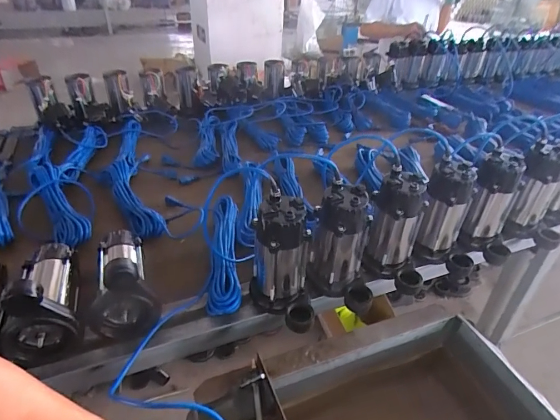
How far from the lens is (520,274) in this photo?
1206 mm

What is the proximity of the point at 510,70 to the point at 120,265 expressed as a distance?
200.8cm

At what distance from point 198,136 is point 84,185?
0.416 metres

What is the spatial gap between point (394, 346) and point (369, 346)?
57 millimetres

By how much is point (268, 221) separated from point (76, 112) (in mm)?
1000

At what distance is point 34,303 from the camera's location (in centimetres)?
60.3

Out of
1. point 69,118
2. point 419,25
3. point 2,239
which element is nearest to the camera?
point 2,239

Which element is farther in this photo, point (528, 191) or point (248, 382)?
point (528, 191)

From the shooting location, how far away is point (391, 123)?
58.91 inches

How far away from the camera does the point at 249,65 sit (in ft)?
5.008

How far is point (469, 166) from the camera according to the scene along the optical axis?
0.806 metres

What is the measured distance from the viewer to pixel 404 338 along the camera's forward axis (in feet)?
2.461

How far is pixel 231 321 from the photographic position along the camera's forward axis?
2.512 ft

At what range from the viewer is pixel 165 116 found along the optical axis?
1.395 metres

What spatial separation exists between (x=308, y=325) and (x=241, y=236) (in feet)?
0.909

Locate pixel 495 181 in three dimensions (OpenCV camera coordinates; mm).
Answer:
(478, -64, 844)

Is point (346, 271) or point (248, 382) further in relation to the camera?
point (346, 271)

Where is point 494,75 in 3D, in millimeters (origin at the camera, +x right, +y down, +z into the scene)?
(1064, -669, 1888)

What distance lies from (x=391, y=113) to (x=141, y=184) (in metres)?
0.962

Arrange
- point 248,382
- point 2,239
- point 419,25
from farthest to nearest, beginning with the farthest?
point 419,25
point 2,239
point 248,382

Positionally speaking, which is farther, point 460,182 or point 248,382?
point 460,182

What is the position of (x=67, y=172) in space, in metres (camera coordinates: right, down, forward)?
(-0.622, -0.110, 1.112)

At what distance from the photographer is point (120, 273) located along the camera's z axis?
25.11 inches
